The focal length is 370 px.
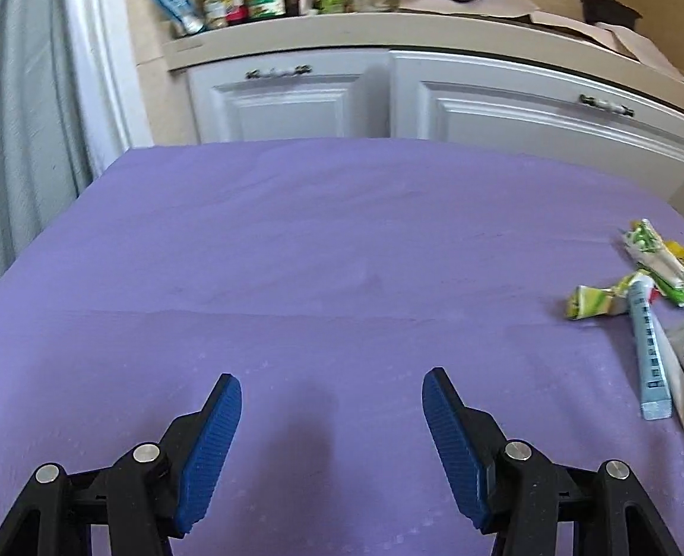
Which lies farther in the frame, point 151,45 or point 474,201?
point 151,45

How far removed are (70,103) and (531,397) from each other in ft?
1.947

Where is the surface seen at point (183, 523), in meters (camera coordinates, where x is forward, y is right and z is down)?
(0.059, -0.033, 0.052)

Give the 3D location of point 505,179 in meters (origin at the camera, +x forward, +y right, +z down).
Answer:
(0.342, 0.170, -0.103)

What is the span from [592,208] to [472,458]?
341mm

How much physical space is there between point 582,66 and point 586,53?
0.028 meters

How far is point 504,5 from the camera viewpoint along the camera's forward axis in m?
0.518

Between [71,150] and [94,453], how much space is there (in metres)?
0.438

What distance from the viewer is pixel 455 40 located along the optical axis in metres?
0.490

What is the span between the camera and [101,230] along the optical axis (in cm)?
30.0

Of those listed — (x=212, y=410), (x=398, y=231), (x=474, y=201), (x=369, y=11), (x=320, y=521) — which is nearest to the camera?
(x=212, y=410)

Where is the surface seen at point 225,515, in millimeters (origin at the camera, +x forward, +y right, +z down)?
(121, -47, 97)

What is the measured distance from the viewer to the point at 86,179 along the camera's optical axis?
0.412 m

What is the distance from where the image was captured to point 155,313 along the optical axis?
0.213 meters

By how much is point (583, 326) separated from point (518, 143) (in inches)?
18.77

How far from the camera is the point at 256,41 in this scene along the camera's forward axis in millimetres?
534

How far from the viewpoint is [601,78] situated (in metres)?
0.462

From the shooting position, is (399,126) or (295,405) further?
(399,126)

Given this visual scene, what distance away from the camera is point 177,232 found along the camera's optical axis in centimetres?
28.4

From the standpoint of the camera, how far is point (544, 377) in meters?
0.167

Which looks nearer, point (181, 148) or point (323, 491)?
point (323, 491)

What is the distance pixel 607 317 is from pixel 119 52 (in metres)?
0.683

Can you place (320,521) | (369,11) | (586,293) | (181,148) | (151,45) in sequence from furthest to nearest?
(369,11), (151,45), (181,148), (586,293), (320,521)
